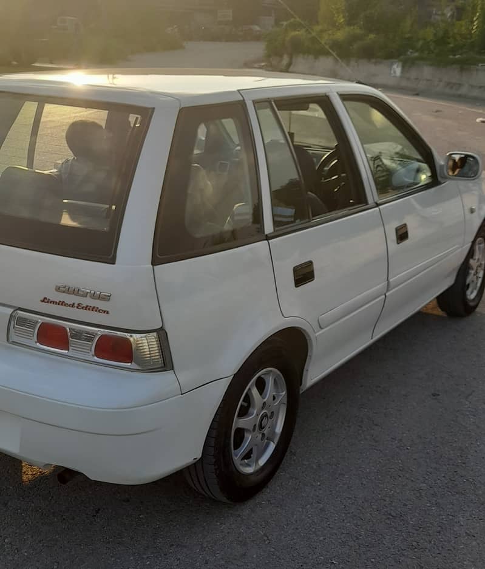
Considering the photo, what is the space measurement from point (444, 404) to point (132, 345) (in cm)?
233

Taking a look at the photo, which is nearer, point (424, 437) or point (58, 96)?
point (58, 96)

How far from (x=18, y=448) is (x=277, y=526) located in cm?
114

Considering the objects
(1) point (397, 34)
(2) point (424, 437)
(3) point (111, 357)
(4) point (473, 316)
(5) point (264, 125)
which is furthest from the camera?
(1) point (397, 34)

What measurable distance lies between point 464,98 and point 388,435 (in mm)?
22827

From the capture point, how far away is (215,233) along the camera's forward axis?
274 cm

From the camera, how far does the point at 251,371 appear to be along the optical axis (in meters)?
2.89

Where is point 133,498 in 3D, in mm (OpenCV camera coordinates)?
(-488, 957, 3150)

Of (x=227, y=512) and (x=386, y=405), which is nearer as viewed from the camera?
(x=227, y=512)

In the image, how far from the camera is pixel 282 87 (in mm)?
3270

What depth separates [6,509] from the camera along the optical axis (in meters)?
3.01

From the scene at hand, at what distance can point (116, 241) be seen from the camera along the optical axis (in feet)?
8.09

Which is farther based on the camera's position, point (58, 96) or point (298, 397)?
point (298, 397)

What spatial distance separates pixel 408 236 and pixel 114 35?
45317 millimetres

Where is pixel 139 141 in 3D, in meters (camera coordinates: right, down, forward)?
(-0.37, -0.52, 2.57)

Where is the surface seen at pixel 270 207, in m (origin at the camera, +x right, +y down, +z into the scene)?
(0.12, -0.33, 3.01)

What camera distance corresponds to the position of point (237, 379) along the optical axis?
9.26 ft

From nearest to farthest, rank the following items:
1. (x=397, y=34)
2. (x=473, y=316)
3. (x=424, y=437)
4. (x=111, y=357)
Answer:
1. (x=111, y=357)
2. (x=424, y=437)
3. (x=473, y=316)
4. (x=397, y=34)

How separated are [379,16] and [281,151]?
30.8m

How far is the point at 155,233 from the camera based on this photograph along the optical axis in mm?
2492

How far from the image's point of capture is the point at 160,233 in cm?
251

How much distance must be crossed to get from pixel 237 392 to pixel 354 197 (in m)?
1.35

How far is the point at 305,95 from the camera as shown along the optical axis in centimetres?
340
